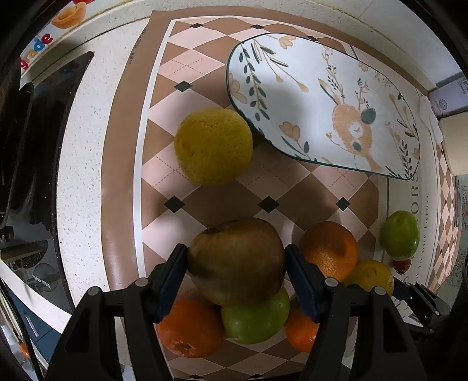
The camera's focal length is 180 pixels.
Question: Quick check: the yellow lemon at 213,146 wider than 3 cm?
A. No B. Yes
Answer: B

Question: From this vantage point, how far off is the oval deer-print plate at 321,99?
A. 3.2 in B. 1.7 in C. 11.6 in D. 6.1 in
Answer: D

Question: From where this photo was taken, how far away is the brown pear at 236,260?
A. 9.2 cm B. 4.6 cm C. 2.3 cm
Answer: A

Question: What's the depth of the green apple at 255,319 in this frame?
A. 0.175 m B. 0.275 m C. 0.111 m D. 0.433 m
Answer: C

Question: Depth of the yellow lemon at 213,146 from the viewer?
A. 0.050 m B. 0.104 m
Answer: B

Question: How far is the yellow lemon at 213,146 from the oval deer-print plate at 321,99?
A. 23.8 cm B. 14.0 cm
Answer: B

